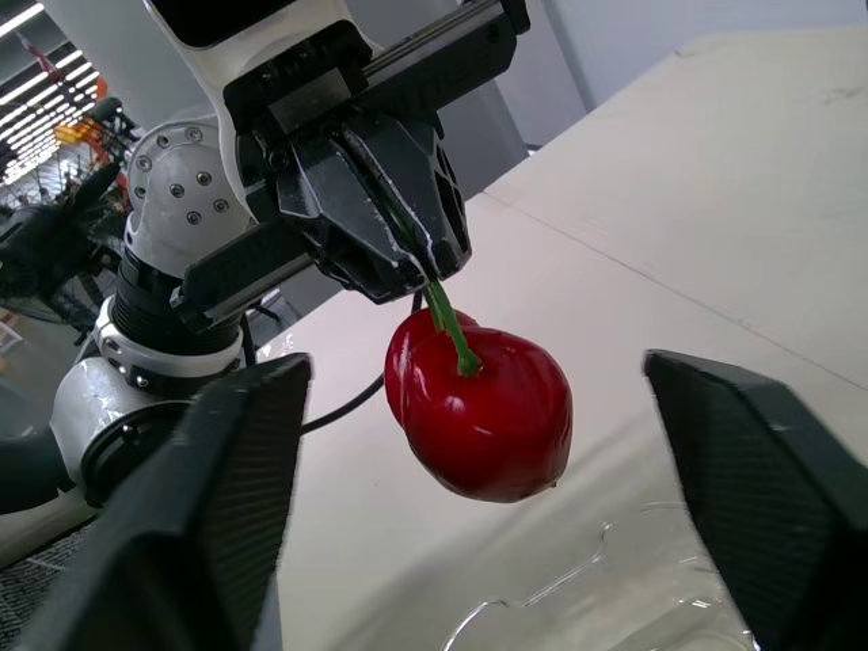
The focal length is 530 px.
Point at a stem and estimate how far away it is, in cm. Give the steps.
Location: (468, 362)
Endpoints: (435, 281), (472, 374)
Apparent span = √((472 - 435)² + (374 - 281)²) = 100 px
True span ≈ 1.8 cm
Depth = focal length × true span / apparent span = 530 × 1.8 / 100 = 9.5 cm
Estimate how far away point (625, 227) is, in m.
0.511
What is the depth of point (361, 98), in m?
0.127
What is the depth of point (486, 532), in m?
0.345
